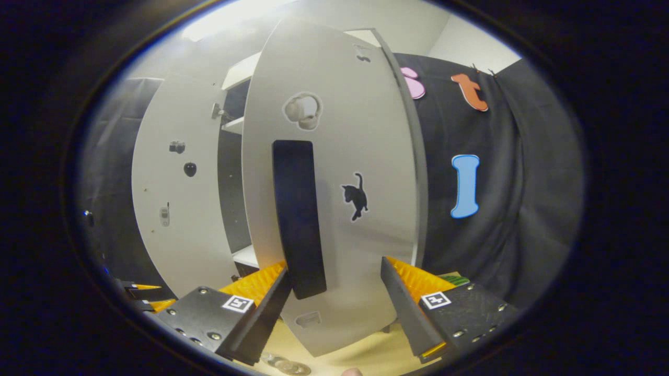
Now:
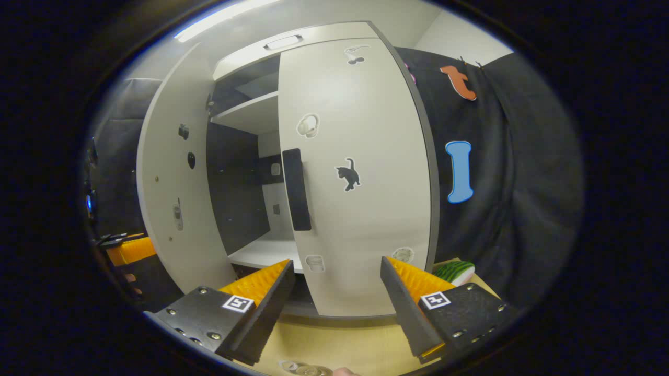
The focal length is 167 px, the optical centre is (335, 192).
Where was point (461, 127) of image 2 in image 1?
[470, 140]
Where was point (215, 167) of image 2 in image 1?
[224, 172]
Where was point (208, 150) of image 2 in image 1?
[220, 156]
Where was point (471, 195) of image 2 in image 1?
[476, 210]
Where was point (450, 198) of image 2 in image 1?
[453, 213]
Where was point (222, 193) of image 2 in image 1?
[230, 196]
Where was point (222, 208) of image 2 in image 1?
[229, 210]
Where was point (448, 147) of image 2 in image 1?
[454, 161]
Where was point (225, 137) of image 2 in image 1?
[236, 143]
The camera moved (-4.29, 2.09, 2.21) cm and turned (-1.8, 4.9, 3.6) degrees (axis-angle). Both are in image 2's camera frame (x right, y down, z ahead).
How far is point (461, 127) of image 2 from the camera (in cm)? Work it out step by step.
In image 1: (470, 140)
Lens distortion: too large to triangulate
Depth ≈ 55.4 cm
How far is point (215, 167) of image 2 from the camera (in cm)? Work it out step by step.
In image 1: (224, 172)
Lens distortion: too large to triangulate
Depth ≈ 38.0 cm
